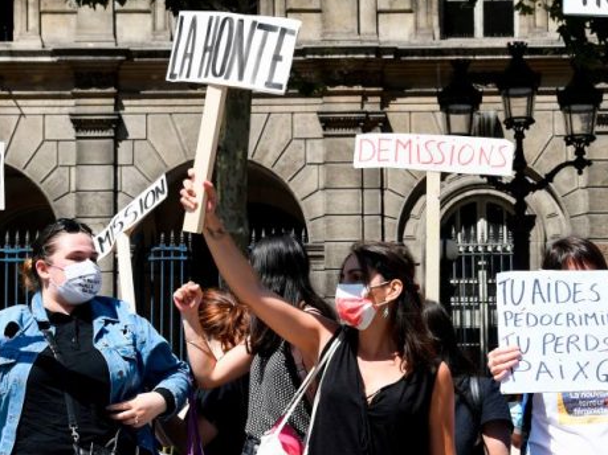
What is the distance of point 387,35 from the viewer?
1939 cm

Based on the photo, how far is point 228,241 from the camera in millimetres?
4901

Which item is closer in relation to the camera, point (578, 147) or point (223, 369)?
point (223, 369)

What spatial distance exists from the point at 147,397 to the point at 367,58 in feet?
46.9

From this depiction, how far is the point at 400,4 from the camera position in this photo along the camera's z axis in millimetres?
19386

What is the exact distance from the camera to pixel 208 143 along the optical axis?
5182 millimetres

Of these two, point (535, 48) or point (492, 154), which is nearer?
point (492, 154)

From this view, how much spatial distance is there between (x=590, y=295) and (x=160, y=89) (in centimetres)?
1485

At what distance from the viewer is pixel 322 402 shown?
15.3 ft

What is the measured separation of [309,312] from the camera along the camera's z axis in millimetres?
5072

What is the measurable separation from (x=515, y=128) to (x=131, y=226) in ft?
18.3

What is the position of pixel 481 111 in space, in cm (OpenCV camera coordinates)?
(237, -155, 1935)

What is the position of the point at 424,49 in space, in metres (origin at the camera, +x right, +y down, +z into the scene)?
(1.59, -2.35, 19.15)

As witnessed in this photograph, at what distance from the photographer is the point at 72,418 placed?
16.4ft

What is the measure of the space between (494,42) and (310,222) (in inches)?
136

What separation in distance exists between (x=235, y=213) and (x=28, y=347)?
25.8 feet

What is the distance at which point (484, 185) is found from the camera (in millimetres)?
19227

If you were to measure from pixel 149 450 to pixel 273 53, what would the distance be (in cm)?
158

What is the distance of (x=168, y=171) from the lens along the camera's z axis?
19432 mm

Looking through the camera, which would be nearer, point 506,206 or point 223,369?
point 223,369

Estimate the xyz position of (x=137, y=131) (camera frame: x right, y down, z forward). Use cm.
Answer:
(-224, -129, 1963)

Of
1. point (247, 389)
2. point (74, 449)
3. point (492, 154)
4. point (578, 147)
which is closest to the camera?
point (74, 449)

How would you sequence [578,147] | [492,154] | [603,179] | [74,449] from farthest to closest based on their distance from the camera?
[603,179]
[578,147]
[492,154]
[74,449]
